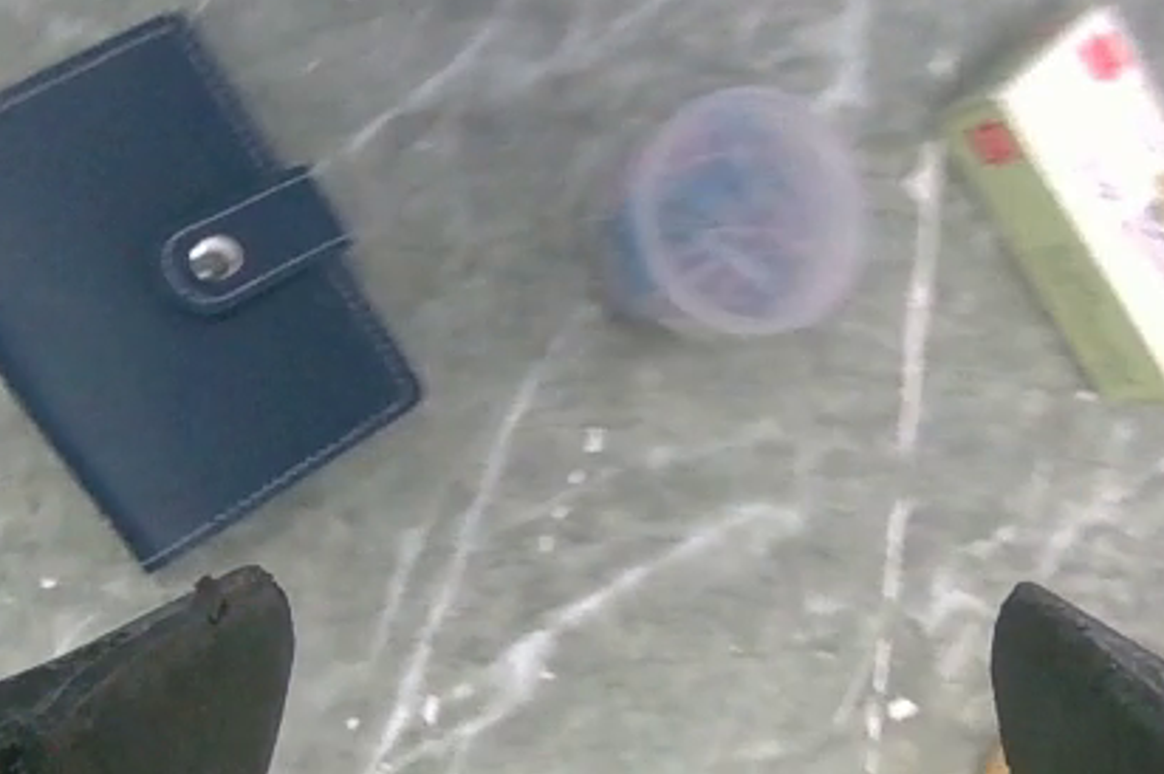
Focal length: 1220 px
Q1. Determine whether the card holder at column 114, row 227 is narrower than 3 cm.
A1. nope

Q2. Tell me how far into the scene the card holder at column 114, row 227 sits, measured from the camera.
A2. 26.5 cm, roughly.

